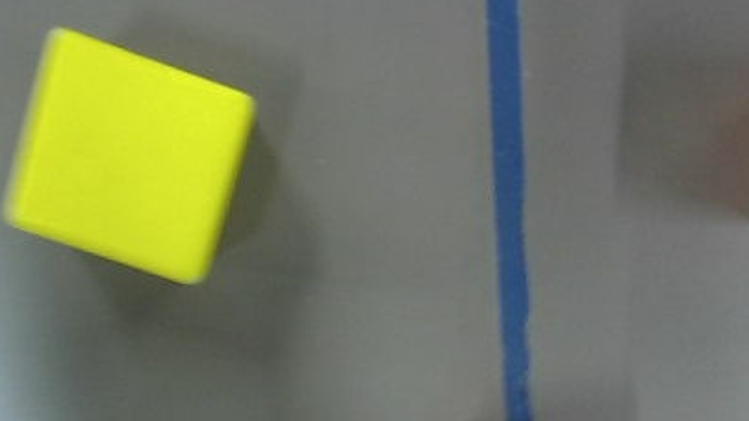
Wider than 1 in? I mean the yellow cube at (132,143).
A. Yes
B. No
A. Yes

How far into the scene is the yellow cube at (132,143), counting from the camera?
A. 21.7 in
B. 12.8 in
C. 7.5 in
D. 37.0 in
C. 7.5 in

